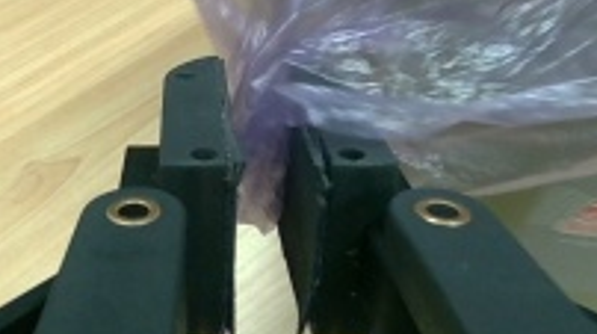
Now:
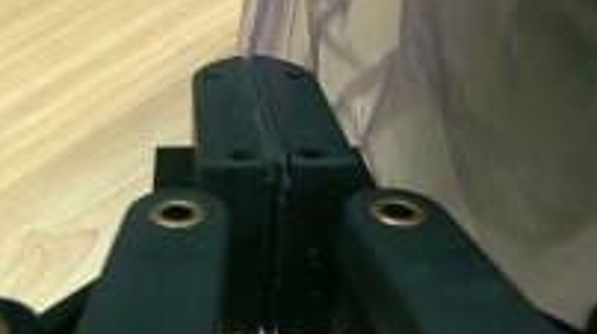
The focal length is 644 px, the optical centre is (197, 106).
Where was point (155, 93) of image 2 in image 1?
[127, 65]
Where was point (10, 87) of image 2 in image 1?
[15, 68]
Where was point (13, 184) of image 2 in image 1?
[17, 133]
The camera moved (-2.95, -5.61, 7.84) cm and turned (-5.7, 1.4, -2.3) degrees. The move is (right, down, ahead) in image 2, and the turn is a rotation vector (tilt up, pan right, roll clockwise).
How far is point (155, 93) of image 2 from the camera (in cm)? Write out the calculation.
In image 1: (127, 65)
Lens distortion: small
Corrected for the turn = (127, 65) rotated by (5.7, -1.4, 2.3) degrees = (113, -3)
Parallax in y = -3 - 93 = -96 px
Pixels from centre = -3 - 106 = -109 px
Depth = (focal length * move down - pixels from centre * move ahead) / parallax = (644 * (-5.61) - (-109) * 7.84) / (-96) = (-3612.84 - (-854.56)) / (-96) = -2758.28 / (-96) = 28.7 cm
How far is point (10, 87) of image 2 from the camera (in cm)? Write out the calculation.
In image 1: (15, 68)
Lens distortion: small
Corrected for the turn = (15, 68) rotated by (5.7, -1.4, 2.3) degrees = (-1, -5)
Parallax in y = -5 - 87 = -92 px
Pixels from centre = -5 - 106 = -111 px
Depth = (focal length * move down - pixels from centre * move ahead) / parallax = (644 * (-5.61) - (-111) * 7.84) / (-92) = (-3612.84 - (-870.24)) / (-92) = -2742.6 / (-92) = 29.8 cm
